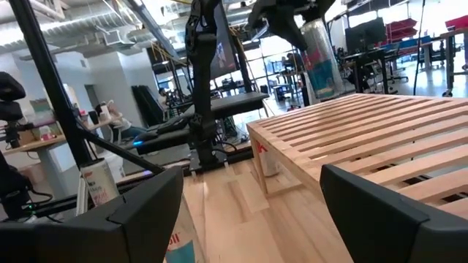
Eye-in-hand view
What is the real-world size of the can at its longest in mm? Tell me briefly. Probably 140 millimeters.
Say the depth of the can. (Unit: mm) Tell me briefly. 419 millimeters from the camera.
